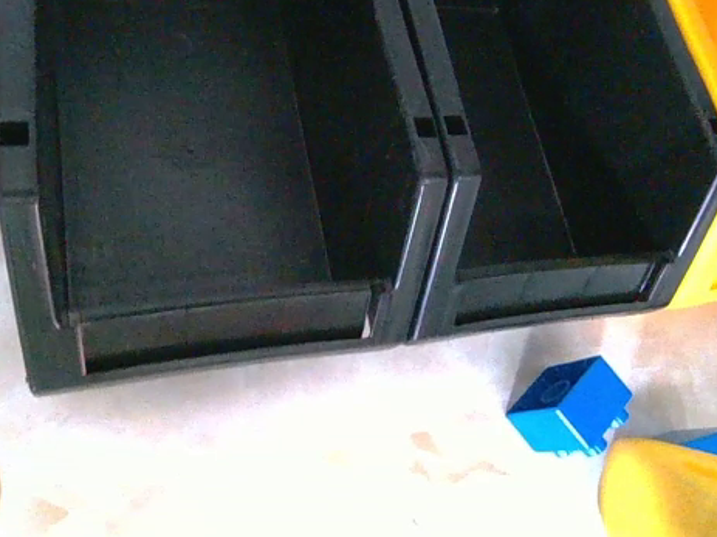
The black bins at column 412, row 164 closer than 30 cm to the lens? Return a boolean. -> True
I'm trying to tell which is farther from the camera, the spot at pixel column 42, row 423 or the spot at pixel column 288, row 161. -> My answer is the spot at pixel column 288, row 161.
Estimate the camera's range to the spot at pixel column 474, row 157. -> 18.4 cm.
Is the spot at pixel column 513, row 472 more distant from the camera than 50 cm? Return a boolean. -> False
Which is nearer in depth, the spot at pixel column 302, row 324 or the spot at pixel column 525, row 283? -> Pretty sure it's the spot at pixel column 302, row 324.
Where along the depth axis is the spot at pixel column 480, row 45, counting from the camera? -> 31.0 cm.
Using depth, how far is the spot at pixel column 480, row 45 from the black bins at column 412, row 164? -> The distance is about 16.1 cm.
